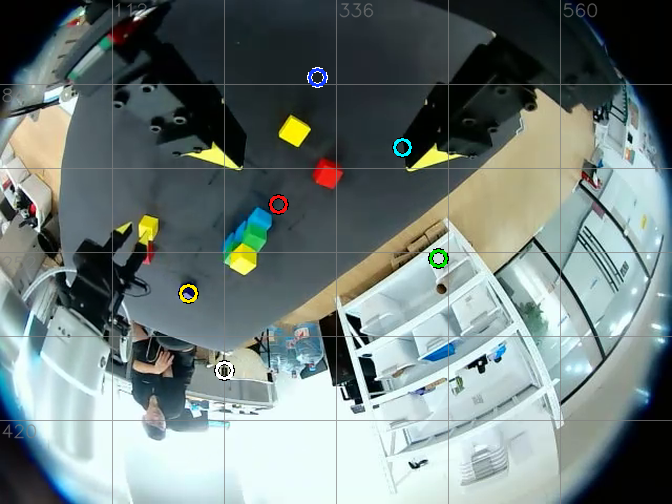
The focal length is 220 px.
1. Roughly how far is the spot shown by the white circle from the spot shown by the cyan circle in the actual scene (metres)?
1.615
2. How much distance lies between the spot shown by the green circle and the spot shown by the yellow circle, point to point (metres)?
1.488
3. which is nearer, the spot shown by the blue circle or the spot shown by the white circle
spot shown by the blue circle
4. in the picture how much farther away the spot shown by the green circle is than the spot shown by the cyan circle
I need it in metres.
1.099
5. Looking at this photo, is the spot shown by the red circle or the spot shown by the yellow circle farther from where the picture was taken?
spot shown by the yellow circle
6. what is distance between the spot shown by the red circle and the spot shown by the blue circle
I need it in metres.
0.209
